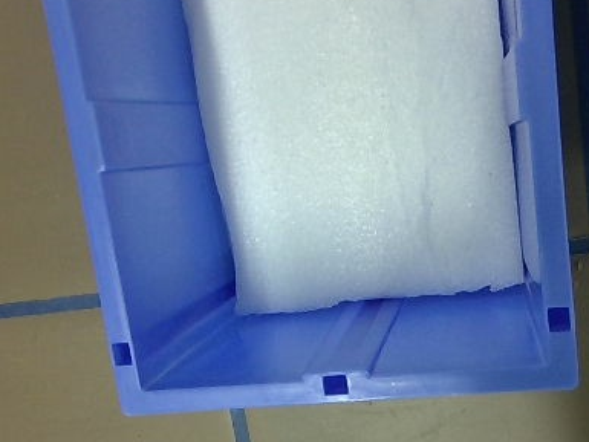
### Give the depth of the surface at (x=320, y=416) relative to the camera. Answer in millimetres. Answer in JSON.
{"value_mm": 451}

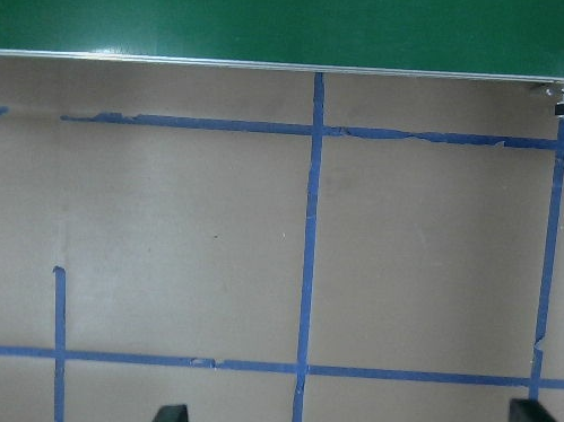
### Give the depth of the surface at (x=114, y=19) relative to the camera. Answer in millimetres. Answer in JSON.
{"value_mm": 443}

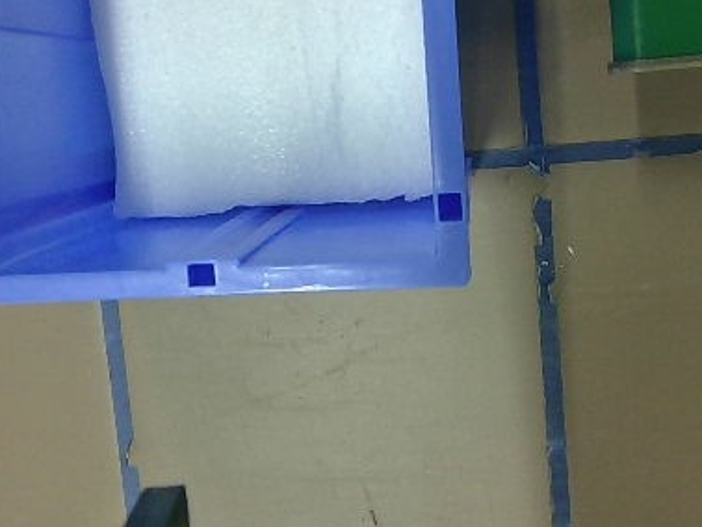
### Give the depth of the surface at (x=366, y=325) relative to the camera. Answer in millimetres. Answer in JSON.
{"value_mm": 466}

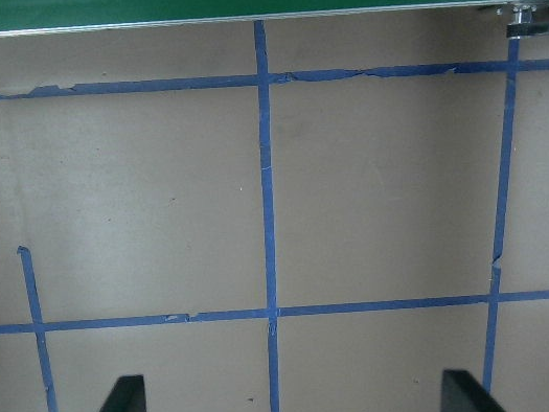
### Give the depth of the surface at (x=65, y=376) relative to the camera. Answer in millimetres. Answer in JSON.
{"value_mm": 516}

